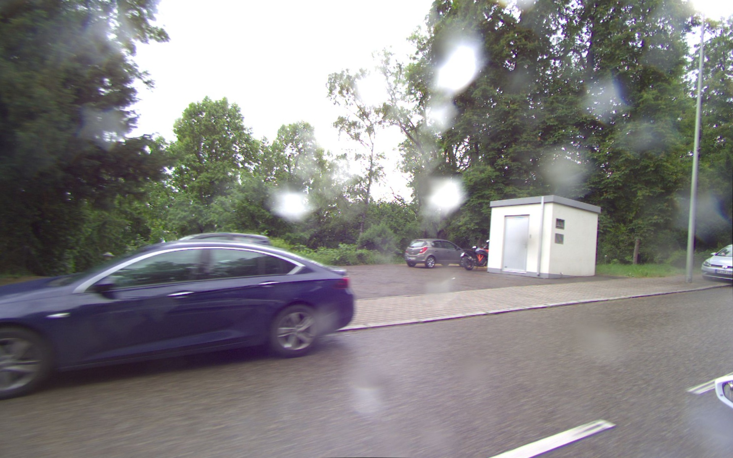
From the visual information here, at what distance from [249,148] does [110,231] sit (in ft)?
61.4

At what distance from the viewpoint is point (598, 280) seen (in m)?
12.8

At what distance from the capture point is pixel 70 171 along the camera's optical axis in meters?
10.3

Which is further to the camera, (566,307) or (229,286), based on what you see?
(566,307)

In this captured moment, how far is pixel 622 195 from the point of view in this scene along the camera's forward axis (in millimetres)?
19366

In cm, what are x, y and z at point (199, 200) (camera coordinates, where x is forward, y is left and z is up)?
(3721, 1679, 296)

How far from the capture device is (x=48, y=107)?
730 centimetres

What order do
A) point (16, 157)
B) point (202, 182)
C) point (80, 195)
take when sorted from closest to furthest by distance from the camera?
point (16, 157)
point (80, 195)
point (202, 182)

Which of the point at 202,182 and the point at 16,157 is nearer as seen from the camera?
the point at 16,157

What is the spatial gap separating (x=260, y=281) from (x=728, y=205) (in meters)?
30.2

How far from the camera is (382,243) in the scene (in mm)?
24707

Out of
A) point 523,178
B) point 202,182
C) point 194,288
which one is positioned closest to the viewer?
point 194,288

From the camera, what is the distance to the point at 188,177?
3800 centimetres

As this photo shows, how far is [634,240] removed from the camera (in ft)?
126

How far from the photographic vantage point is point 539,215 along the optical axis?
1457cm

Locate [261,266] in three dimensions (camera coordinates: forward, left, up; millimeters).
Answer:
(4751, 1365, -427)

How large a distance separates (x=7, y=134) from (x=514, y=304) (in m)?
11.4

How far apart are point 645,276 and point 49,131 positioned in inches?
728

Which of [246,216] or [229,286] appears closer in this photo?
[229,286]

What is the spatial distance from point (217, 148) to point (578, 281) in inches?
1409

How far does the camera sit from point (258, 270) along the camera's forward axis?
15.8ft

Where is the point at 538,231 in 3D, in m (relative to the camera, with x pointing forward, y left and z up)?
(14.55, -6.55, 0.03)

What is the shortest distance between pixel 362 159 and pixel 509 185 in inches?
476
